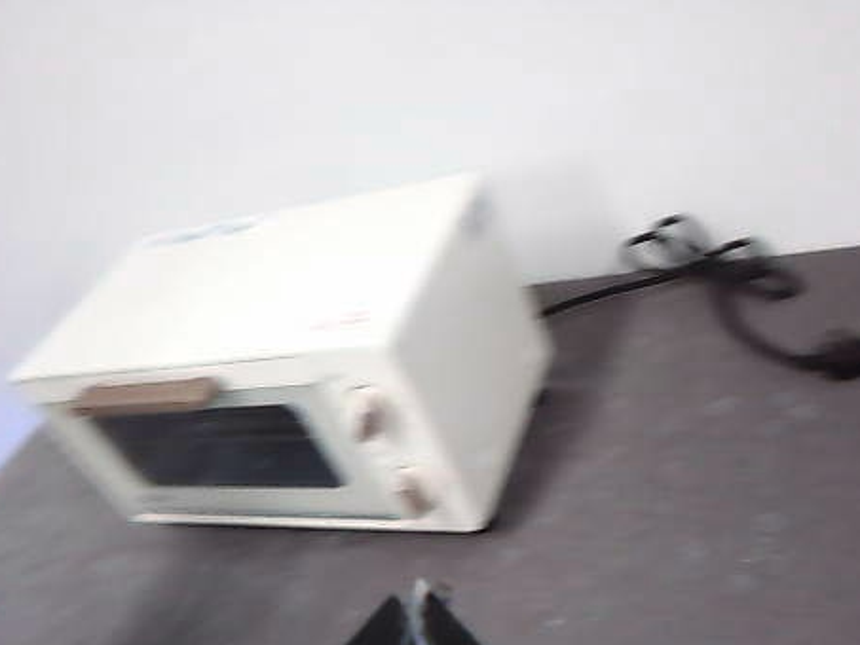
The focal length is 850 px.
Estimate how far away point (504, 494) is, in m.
0.674
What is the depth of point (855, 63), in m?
0.628
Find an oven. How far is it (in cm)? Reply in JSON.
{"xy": [295, 359], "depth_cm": 53.9}
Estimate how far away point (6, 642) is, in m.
0.775
